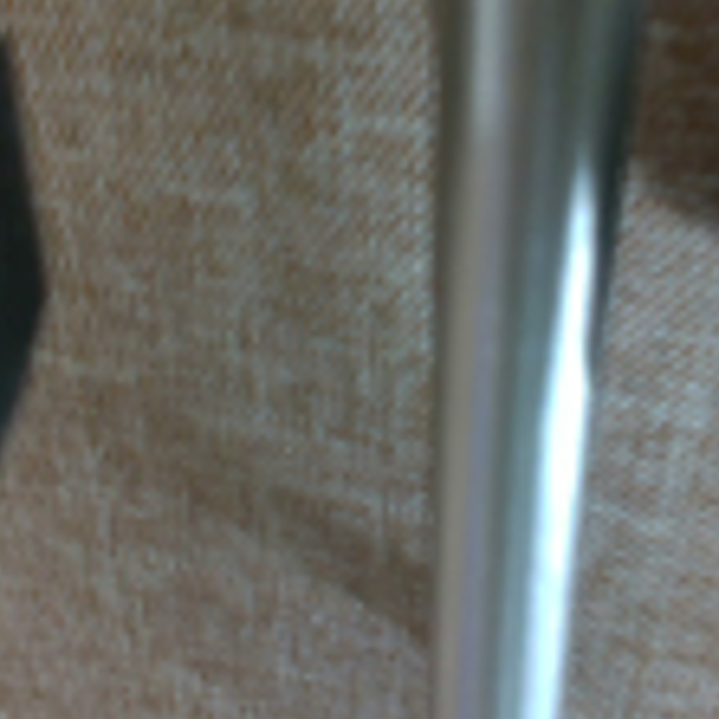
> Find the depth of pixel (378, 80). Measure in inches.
2.9in
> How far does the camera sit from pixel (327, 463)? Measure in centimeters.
9.8cm
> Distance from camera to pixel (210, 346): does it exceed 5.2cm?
yes
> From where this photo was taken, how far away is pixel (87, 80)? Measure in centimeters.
8.3cm
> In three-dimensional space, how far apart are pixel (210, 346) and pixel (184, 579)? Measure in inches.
1.3in
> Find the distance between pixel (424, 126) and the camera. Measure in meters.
0.075m
